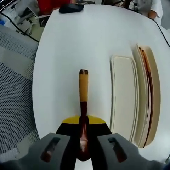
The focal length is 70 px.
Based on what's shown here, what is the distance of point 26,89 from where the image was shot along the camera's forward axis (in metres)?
0.139

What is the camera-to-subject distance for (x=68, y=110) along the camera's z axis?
12.7 cm

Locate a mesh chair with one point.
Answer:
[0,88]

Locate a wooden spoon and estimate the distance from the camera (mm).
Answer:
(83, 88), 126 mm

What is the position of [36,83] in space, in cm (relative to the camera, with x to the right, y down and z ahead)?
(-10.5, -0.4, 13.9)

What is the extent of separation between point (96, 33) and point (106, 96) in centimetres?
14.8

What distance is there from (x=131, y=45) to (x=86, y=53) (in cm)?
12.2

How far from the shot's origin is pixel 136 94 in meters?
0.124

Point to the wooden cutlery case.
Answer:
[155, 106]

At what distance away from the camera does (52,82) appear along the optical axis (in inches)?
5.39

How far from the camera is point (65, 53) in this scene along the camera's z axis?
14.6 centimetres

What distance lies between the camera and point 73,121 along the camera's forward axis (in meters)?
0.087

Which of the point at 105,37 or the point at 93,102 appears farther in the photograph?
the point at 105,37

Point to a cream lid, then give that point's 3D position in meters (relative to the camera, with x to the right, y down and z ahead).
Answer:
(123, 95), at (0.072, 0.020, 0.126)

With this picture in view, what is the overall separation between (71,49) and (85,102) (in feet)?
0.374

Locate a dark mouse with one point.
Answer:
(71, 7)

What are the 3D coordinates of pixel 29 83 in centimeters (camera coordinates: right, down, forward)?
(-13.8, -0.4, 15.1)

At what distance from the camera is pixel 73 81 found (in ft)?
0.443

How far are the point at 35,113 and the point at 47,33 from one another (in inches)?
8.51

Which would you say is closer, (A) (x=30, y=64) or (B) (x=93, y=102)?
(B) (x=93, y=102)

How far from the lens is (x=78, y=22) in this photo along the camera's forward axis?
16.2cm
